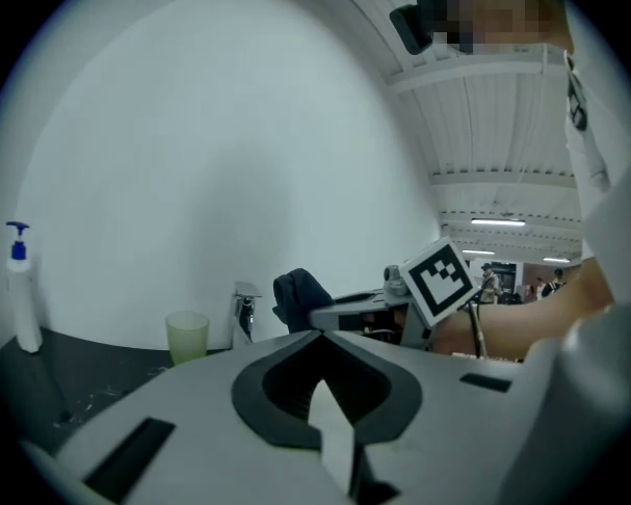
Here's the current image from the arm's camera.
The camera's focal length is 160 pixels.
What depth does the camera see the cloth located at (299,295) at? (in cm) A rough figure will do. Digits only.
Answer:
19
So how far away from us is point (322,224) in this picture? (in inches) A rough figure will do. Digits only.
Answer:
20
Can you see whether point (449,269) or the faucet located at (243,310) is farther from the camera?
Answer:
faucet located at (243,310)
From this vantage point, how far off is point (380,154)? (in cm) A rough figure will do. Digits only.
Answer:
77
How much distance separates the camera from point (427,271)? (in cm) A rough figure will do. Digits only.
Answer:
13
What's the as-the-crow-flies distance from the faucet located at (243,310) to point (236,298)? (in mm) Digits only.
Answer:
27
